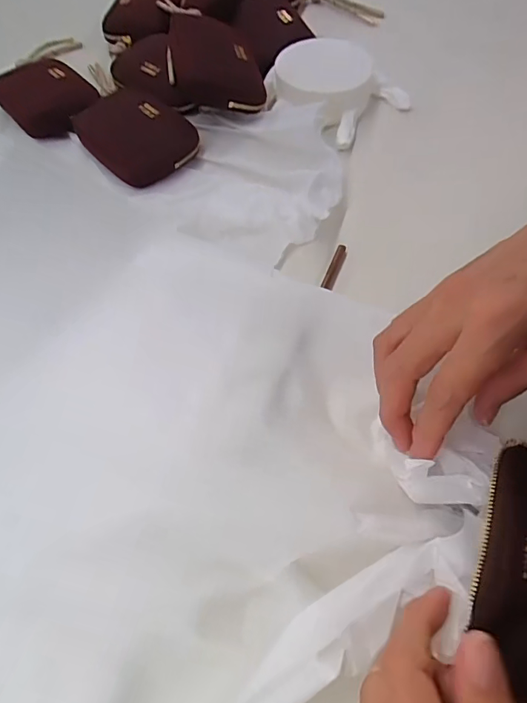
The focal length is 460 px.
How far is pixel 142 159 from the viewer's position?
1.349 feet

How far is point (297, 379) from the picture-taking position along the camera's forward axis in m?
0.303

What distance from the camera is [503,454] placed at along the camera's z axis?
0.785 ft

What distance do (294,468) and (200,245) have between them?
0.182 metres

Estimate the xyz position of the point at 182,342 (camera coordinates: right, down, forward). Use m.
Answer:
(-0.055, -0.006, 0.314)

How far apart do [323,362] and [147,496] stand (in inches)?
5.44

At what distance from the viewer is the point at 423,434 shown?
0.242 m

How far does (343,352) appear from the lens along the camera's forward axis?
312 mm

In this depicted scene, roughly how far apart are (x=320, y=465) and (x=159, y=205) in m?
0.260

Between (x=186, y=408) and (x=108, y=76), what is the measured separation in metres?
0.410

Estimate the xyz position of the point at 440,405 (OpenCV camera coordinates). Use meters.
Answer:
(0.087, 0.027, 0.228)

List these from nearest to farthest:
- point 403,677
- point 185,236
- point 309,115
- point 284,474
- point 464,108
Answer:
point 403,677 < point 284,474 < point 185,236 < point 309,115 < point 464,108

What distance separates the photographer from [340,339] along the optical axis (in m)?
0.314

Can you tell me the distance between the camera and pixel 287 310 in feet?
1.046

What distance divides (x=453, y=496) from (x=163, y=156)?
1.167 ft

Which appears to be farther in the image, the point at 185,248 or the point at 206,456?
the point at 185,248

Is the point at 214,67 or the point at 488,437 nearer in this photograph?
the point at 488,437

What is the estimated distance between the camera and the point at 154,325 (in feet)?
1.062

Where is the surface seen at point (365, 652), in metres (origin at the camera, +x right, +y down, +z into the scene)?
(0.045, 0.133, 0.204)

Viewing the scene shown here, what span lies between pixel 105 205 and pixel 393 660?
37.8 centimetres

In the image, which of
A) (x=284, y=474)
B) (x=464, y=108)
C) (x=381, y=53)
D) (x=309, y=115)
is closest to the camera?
(x=284, y=474)

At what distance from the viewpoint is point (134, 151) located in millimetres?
415

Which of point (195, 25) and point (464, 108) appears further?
point (464, 108)
